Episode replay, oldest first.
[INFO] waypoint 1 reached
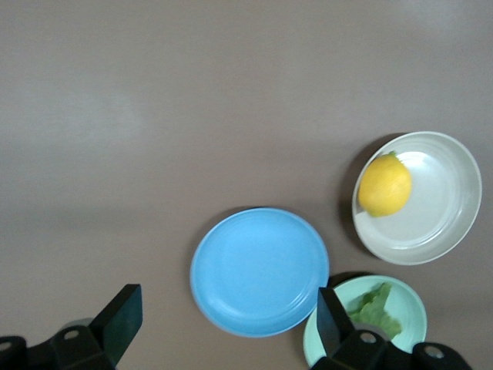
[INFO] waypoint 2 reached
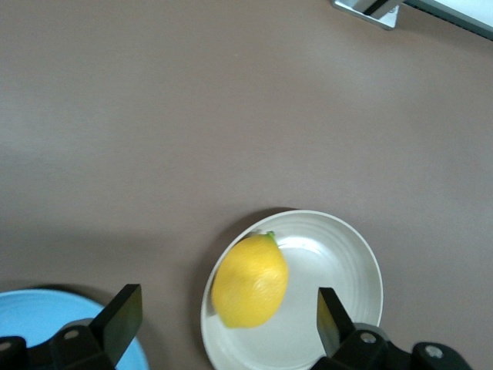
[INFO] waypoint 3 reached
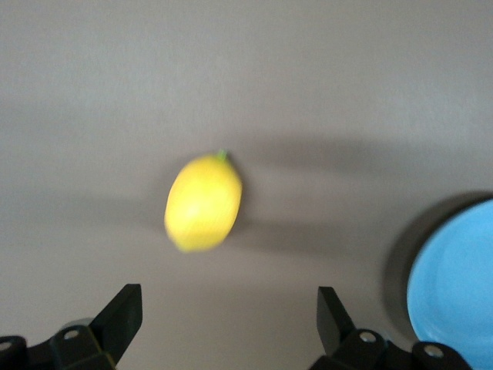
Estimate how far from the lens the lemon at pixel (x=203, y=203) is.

24.0 cm.

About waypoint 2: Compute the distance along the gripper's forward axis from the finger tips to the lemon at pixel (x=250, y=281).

8.0 cm.

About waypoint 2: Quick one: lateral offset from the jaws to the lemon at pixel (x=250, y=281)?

1.2 cm right.

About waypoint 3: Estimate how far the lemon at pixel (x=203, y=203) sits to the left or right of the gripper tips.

2.6 cm left.

